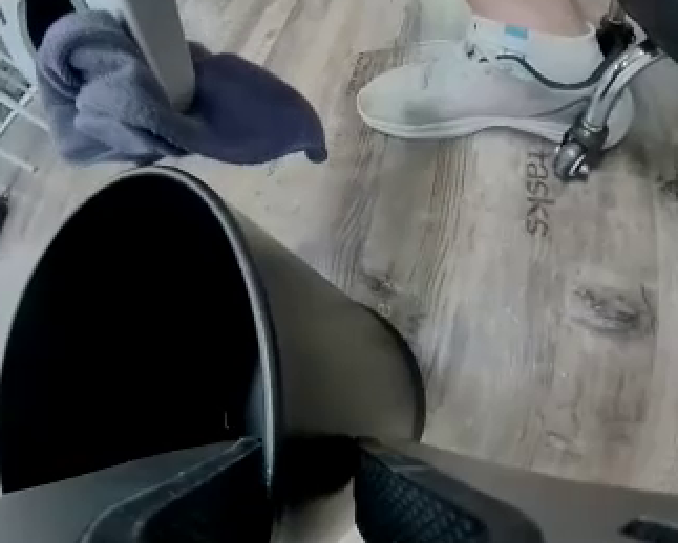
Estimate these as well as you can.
The range from the camera to the cloth at pixel [156, 105] is 9.3 cm.
The estimated depth of point [542, 296] from the camera is 27.7 cm.
The photo places point [70, 156] at a depth of 12.2 cm.
Of point [471, 411] and point [454, 252], the camera is closer to point [471, 411].
